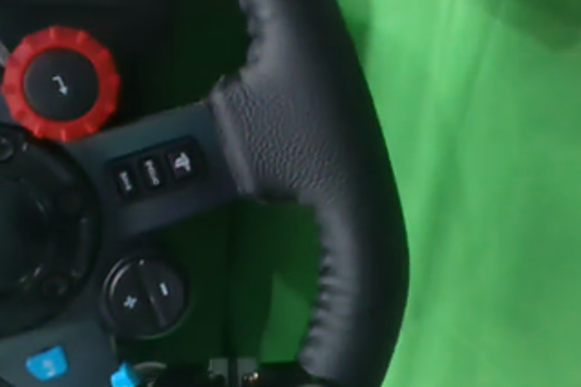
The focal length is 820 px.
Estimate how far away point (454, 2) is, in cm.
33.5
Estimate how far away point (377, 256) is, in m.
0.267
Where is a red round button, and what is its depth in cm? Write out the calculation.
Location: (52, 39)
Edge pixels: (4, 74), (117, 93)
Size in the image = √((117 − 4)² + (93 − 74)²) = 115 px
Physical size ≈ 3.4 cm
Depth = focal length × physical size ÷ size in the image = 820 × 3.4 ÷ 115 = 24.2 cm
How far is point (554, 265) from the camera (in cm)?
31.6
